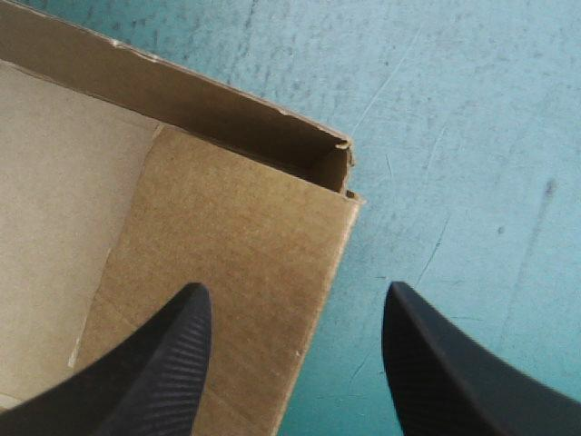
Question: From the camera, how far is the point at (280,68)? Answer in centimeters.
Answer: around 24.6 centimeters

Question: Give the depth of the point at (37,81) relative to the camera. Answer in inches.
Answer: around 9.3 inches

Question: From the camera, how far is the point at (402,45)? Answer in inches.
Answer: around 9.8 inches

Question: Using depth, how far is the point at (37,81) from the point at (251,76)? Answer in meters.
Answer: around 0.111 meters

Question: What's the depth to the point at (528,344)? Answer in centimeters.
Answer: around 26.7 centimeters

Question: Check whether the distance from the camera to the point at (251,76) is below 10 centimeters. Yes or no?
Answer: no

